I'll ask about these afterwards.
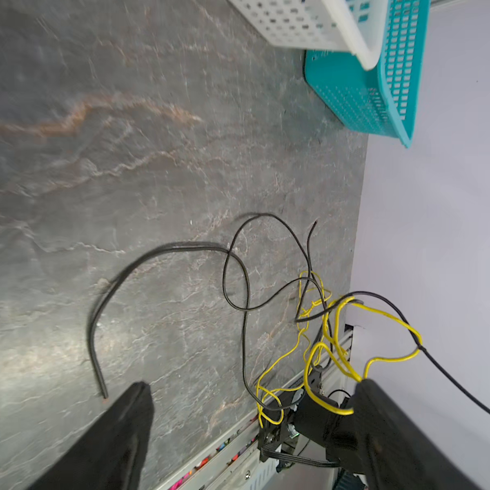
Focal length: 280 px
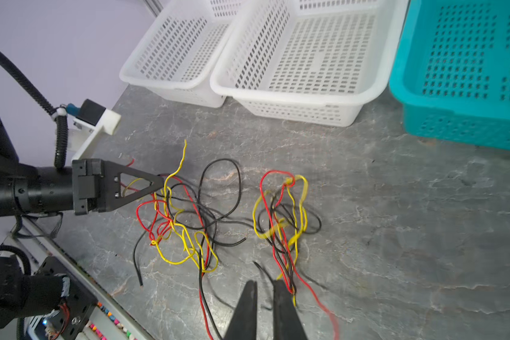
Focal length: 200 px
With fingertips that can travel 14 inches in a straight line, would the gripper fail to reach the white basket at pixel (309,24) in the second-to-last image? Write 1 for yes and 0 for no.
0

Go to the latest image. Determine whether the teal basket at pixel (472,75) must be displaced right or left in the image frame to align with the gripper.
Left.

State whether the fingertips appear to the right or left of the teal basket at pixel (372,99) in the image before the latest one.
Left.

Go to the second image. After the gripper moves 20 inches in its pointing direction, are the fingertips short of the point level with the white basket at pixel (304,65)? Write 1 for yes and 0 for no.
0

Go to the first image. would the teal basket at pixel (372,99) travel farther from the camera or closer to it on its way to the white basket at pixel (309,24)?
Closer.

